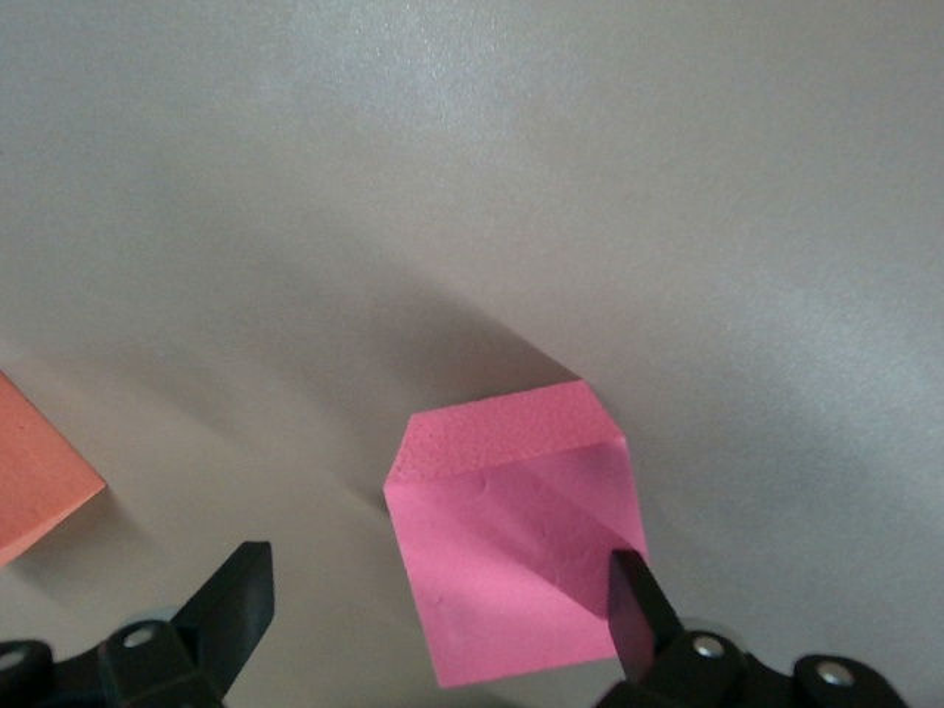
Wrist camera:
**Should the TCP slide left or right to align with the pink cube at x=515, y=546?**
Right

**Please tell me how far I should go up or down in the gripper's own frame to center on the pink cube at x=515, y=546.**
Up 1.7 cm

